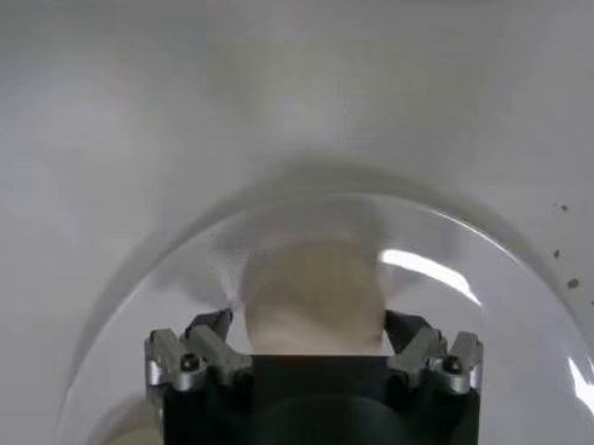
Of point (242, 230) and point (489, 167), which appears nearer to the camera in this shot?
point (242, 230)

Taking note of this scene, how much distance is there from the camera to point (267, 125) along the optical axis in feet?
0.838

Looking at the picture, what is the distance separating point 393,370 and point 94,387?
6.44 inches

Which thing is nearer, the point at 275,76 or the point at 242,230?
the point at 242,230

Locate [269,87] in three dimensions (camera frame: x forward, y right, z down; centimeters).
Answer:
(25.8, -1.8, -8.8)

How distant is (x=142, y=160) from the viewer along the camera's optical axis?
247 mm

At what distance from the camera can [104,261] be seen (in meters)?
0.239

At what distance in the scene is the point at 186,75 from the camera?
0.833 feet

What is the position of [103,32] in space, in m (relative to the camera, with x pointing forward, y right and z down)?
(0.252, -0.125, -0.123)

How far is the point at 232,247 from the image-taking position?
226 mm

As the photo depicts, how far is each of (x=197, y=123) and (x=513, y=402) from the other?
0.867 ft

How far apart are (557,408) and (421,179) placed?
0.536 ft

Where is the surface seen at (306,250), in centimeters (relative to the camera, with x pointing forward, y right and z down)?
(23.3, 0.5, 1.7)

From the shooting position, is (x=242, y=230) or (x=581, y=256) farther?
(x=581, y=256)

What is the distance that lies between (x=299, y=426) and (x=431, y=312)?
148 mm

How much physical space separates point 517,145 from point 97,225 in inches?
10.94

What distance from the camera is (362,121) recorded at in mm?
261

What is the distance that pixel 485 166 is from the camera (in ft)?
0.869

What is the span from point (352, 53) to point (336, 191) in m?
0.094

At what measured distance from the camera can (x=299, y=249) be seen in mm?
233

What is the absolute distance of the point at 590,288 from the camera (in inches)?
10.37
